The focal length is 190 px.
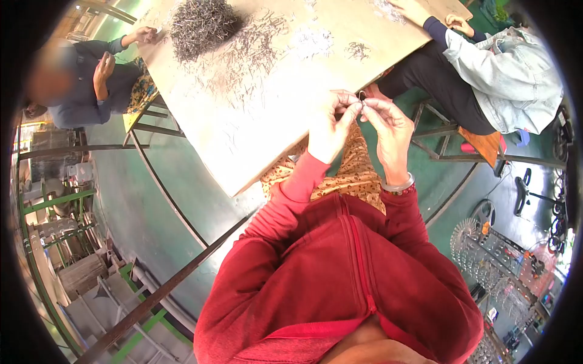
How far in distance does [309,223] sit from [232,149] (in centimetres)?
25.3

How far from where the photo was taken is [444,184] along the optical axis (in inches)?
41.96

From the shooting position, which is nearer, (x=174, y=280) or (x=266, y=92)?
(x=266, y=92)

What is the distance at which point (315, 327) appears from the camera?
0.117 m

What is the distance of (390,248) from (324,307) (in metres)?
0.122

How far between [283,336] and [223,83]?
20.52 inches

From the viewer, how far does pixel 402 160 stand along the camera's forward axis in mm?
257

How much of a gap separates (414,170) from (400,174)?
40.85 inches

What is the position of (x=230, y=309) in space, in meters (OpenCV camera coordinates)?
(-0.068, 0.131, 0.156)

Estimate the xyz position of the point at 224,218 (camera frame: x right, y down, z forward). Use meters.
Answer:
(-0.530, 0.244, 1.299)

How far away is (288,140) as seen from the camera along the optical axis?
1.345 ft

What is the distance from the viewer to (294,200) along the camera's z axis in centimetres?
30.8

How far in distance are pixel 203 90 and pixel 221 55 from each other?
0.375ft

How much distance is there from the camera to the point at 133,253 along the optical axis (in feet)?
5.284

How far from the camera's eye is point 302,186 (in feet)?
0.976

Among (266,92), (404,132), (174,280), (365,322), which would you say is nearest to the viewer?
(365,322)

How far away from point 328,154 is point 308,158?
3.3cm

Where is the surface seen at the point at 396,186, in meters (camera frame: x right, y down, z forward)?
(0.173, 0.002, 0.287)

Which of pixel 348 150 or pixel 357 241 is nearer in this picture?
pixel 357 241

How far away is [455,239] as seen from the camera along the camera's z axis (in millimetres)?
625

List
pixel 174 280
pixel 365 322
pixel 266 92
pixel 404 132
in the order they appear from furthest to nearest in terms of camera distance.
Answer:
pixel 174 280 → pixel 266 92 → pixel 404 132 → pixel 365 322

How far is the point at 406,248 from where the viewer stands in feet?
0.954

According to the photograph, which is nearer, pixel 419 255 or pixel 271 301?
pixel 271 301
